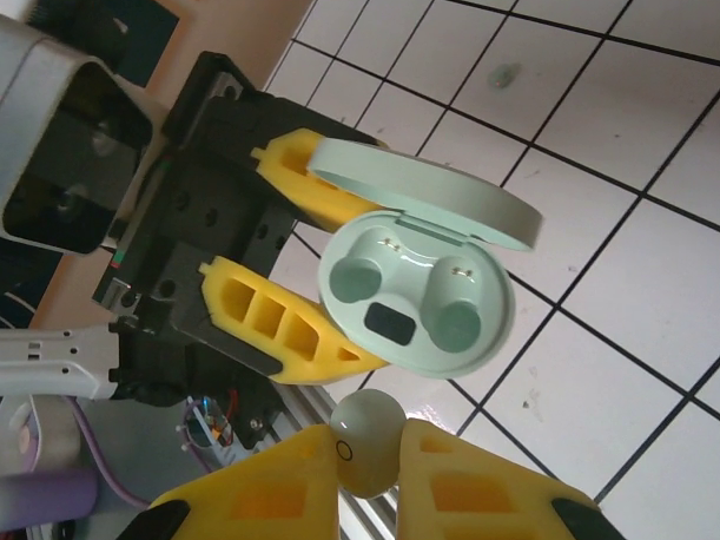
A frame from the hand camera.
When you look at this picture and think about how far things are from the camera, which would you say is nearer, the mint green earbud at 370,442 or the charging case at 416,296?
The mint green earbud sits closer.
